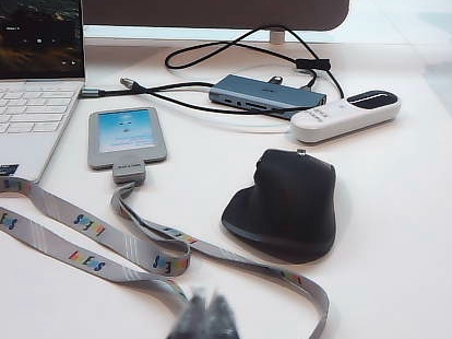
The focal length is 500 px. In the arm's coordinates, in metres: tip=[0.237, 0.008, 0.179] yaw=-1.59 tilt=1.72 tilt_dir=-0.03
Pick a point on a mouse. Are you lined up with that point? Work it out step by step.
Mouse: at (283, 202)
Spot straight below the gripper: below the image
Error right in the image: about 0.024 m
Error up in the image: about 0.215 m
Image right, in the arm's axes = (cos(yaw), sin(yaw)) = (cos(-1.59), sin(-1.59)) = (-0.019, -1.000)
Image up, in the arm's axes = (-sin(yaw), cos(yaw)) = (1.000, -0.019)
Move = error right * image right + error up * image up = 0.024 * (-0.019, -1.000) + 0.215 * (1.000, -0.019) = (0.215, -0.028) m
New position = tip + move = (0.237, 0.008) + (0.215, -0.028) = (0.452, -0.020) m
Length of the move = sqrt(0.215^2 + (-0.028)^2) = 0.217 m
Lined up (within 0.02 m)? 0.217 >= 0.02, so no
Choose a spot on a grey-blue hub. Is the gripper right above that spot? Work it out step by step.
Grey-blue hub: at (265, 95)
Spot straight below the gripper: below the image
Error right in the image: about 0.014 m
Error up in the image: about 0.426 m
Image right, in the arm's axes = (cos(yaw), sin(yaw)) = (cos(-1.59), sin(-1.59)) = (-0.019, -1.000)
Image up, in the arm's axes = (-sin(yaw), cos(yaw)) = (1.000, -0.019)
Move = error right * image right + error up * image up = 0.014 * (-0.019, -1.000) + 0.426 * (1.000, -0.019) = (0.426, -0.022) m
New position = tip + move = (0.237, 0.008) + (0.426, -0.022) = (0.663, -0.014) m
Length of the move = sqrt(0.426^2 + (-0.022)^2) = 0.427 m
Lined up (within 0.02 m)? 0.427 >= 0.02, so no
